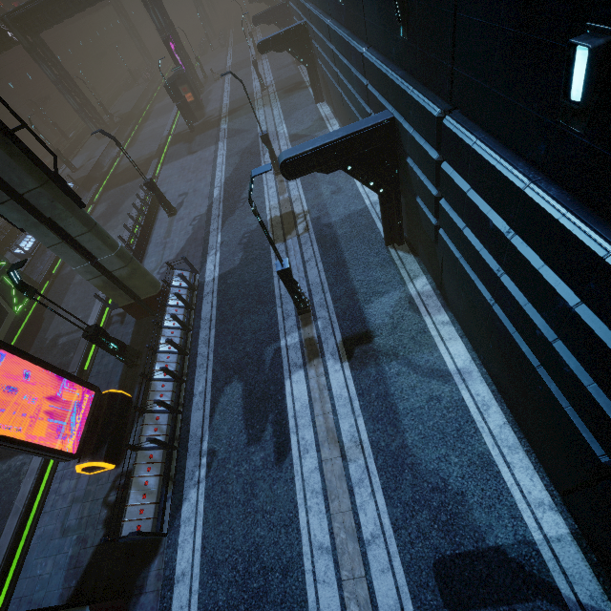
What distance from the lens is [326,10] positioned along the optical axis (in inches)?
556

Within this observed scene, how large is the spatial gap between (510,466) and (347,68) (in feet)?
49.8

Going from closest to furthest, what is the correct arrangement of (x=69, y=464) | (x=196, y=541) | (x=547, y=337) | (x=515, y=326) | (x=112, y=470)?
(x=547, y=337), (x=515, y=326), (x=196, y=541), (x=112, y=470), (x=69, y=464)

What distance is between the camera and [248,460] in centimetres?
912

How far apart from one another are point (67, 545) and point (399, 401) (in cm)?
1092

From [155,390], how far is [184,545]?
15.9ft

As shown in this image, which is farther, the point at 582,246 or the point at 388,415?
the point at 388,415

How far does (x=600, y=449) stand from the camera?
14.9ft

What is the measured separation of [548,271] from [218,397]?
32.4ft

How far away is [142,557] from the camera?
8430mm

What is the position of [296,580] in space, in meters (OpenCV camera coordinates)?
(-0.21, 6.43, 7.13)

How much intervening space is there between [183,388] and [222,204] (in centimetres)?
1206

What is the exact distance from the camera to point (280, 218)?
1628cm

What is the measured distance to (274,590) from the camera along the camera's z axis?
715cm

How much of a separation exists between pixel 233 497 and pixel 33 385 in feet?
46.5

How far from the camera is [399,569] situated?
671 cm

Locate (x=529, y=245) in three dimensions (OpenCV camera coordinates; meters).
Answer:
(3.50, -0.93, 4.77)

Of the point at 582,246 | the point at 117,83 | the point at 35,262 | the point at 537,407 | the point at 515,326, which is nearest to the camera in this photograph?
the point at 582,246

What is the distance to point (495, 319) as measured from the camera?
21.3ft

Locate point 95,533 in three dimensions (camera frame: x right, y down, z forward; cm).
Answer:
(-632, 687, 922)

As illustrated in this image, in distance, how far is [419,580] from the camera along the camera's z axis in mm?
6516

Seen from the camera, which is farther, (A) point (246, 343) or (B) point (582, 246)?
(A) point (246, 343)
